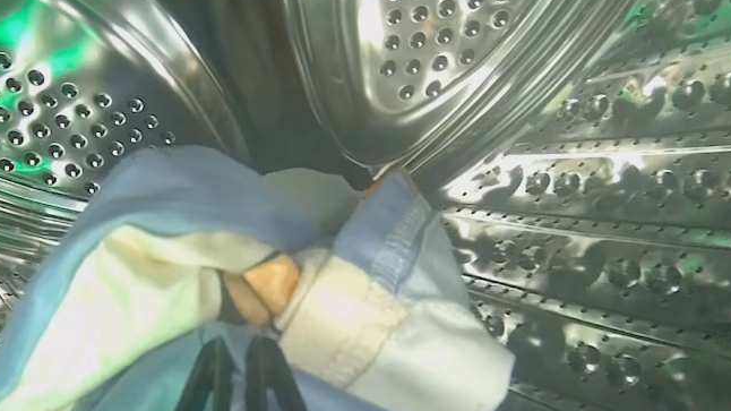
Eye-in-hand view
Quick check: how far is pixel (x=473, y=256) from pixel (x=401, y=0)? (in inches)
~5.7 inches
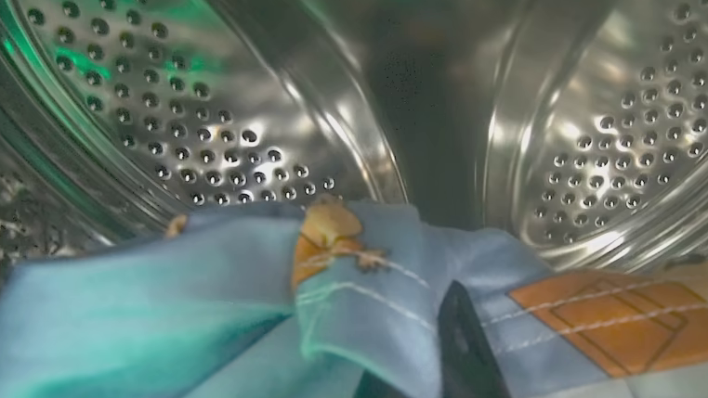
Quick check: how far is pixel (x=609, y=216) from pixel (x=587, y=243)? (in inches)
~1.0 inches
